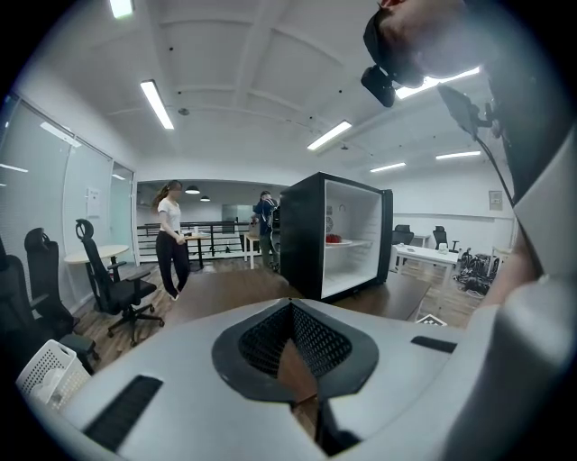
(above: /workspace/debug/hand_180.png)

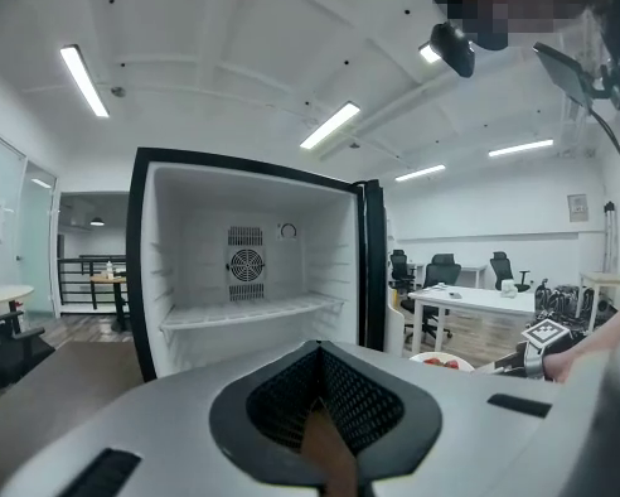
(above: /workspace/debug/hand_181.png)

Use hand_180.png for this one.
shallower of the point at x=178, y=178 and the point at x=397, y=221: the point at x=178, y=178
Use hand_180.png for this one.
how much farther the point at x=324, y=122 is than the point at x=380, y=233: 2.29 m
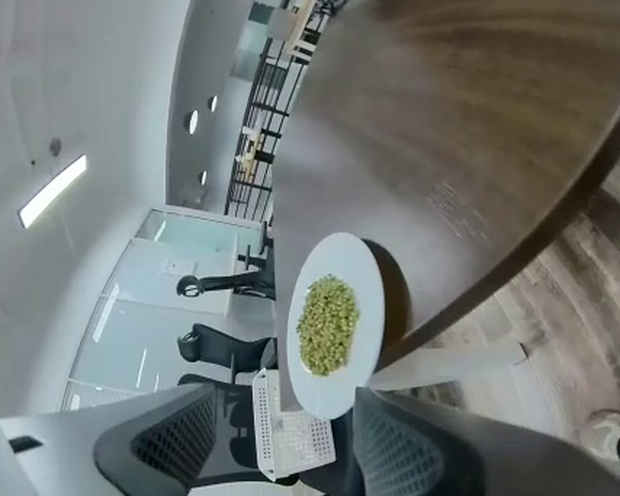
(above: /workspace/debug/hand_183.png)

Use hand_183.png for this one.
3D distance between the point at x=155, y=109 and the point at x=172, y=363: 3.56 m
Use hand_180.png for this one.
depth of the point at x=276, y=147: 3.67 m
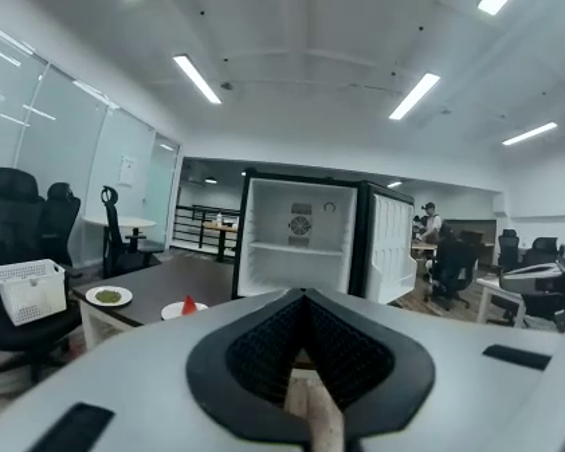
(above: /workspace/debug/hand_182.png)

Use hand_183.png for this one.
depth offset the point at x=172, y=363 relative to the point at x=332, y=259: 1.70 m
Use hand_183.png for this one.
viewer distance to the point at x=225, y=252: 3.44 m
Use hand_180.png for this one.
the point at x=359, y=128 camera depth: 2.80 m
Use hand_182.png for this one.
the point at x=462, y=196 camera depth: 4.18 m
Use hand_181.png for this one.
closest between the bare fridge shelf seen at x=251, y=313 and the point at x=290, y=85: the bare fridge shelf seen at x=251, y=313
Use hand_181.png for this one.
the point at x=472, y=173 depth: 3.62 m
